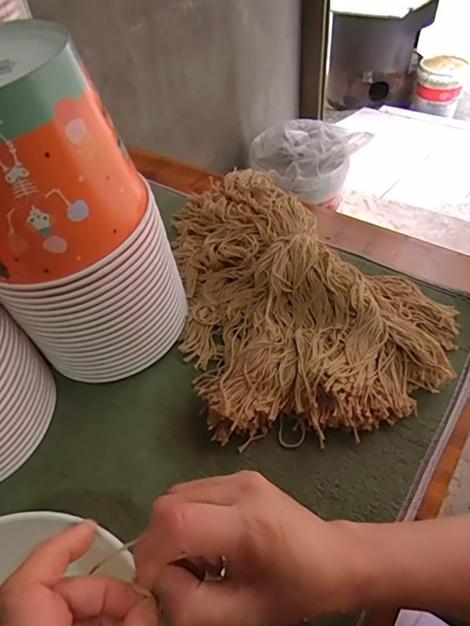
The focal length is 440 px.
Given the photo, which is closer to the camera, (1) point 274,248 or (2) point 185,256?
(1) point 274,248

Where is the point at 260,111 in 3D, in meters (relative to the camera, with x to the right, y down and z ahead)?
(0.083, -0.660, 1.469)

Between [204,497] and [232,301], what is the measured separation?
27.3 cm

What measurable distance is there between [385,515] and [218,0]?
1223 millimetres

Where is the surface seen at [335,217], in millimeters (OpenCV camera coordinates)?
(136, -129, 602)

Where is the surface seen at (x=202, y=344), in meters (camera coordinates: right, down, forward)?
(-0.035, 0.034, 0.472)

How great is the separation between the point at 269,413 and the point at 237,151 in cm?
121.6

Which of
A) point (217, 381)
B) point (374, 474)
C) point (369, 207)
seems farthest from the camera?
point (369, 207)

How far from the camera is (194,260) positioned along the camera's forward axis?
0.52 meters

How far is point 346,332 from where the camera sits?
42.8 centimetres

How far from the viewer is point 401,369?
0.42m

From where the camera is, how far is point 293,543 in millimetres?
220

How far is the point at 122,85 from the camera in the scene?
101.2 cm

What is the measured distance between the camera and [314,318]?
447mm

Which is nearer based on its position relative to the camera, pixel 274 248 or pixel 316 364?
pixel 316 364

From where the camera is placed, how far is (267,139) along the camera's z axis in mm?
1333

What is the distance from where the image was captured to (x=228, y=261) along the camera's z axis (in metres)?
0.50

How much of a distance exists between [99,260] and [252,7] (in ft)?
3.94

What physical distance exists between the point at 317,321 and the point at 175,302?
0.492 ft

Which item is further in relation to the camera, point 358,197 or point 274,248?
point 358,197

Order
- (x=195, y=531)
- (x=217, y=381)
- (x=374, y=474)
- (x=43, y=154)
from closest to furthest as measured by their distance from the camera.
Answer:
(x=195, y=531)
(x=43, y=154)
(x=374, y=474)
(x=217, y=381)

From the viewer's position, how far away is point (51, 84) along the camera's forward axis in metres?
0.31

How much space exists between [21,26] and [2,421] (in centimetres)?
30.6
